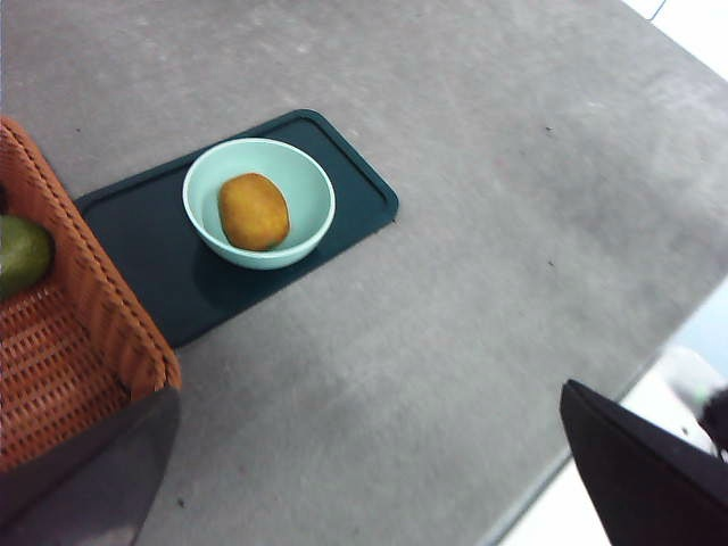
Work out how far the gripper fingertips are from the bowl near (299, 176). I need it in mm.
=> Close to 370 millimetres.
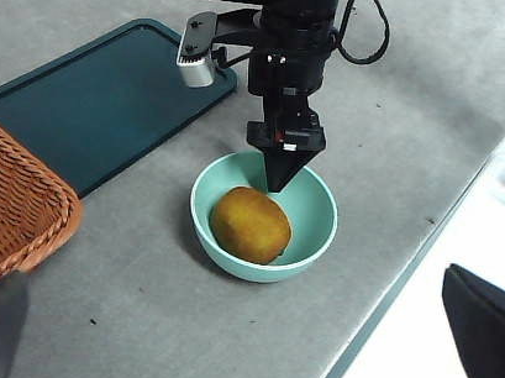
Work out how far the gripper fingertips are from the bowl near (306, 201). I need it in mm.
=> Close to 371 millimetres.
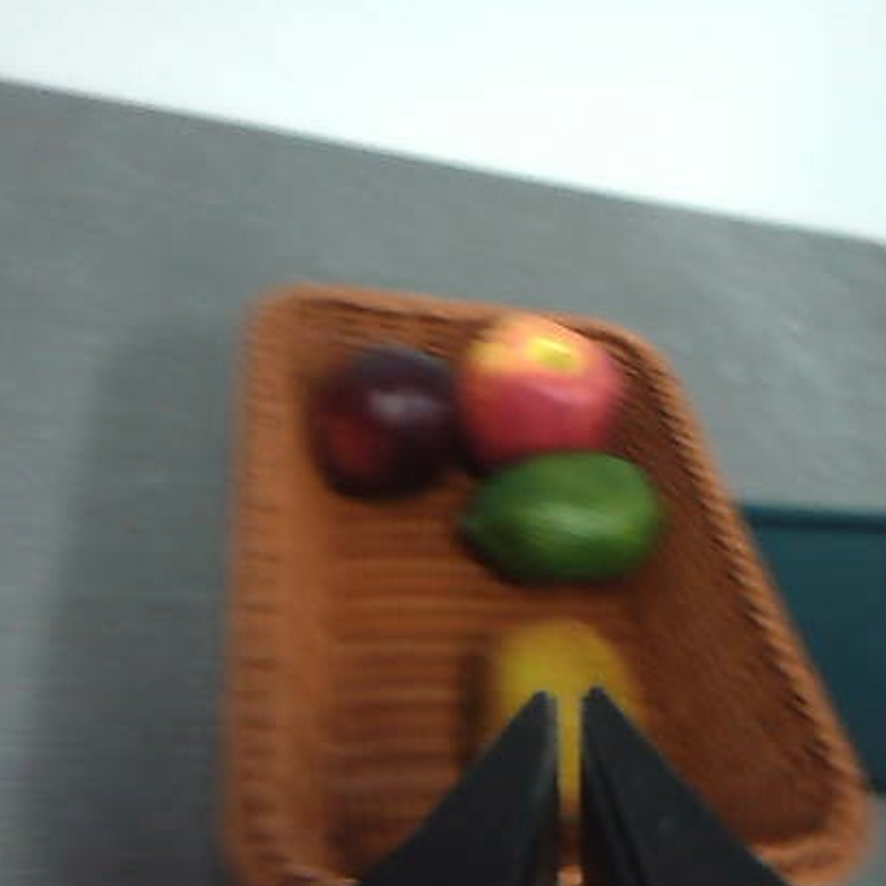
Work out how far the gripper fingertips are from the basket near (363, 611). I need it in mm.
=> Close to 269 millimetres.
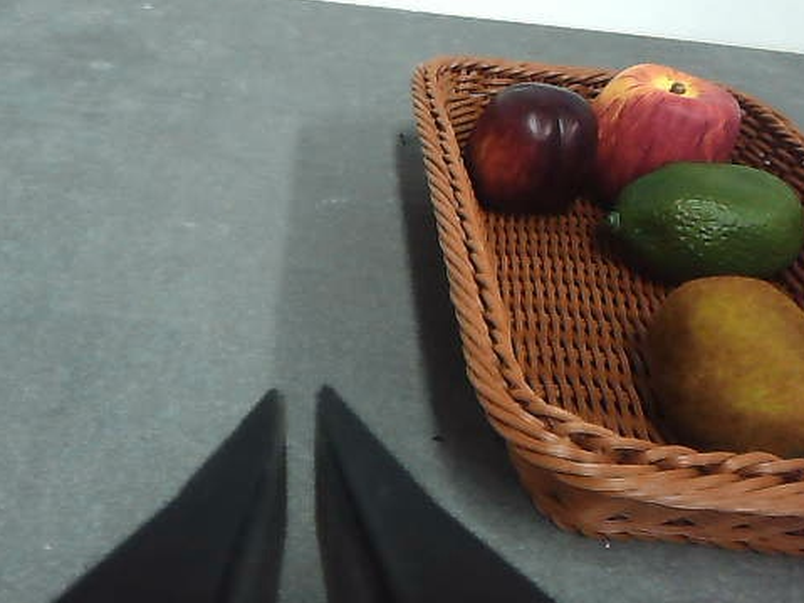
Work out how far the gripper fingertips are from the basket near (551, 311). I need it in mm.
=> Close to 227 millimetres.
